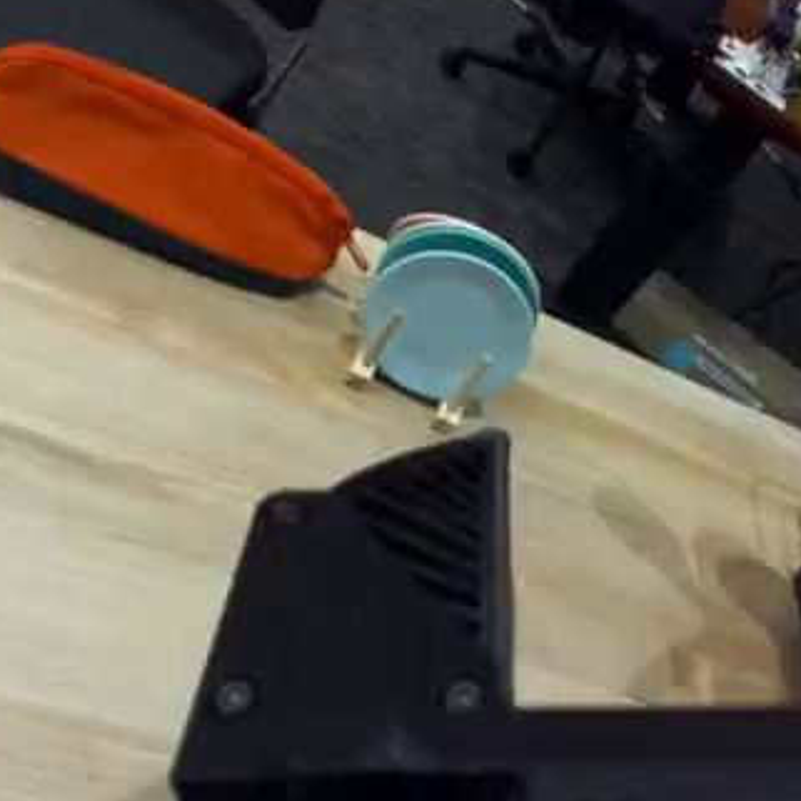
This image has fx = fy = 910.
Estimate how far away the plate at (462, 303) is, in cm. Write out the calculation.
Real size ≈ 11.4 cm
Opposite edges: (363, 325), (532, 325)
Size in pixels = 532 − 363 = 169 px
Depth = focal length × real size / size in pixels = 910 × 11.4 / 169 = 61.4 cm
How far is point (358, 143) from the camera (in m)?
2.199
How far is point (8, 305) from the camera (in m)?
0.532
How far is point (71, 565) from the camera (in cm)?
46.4
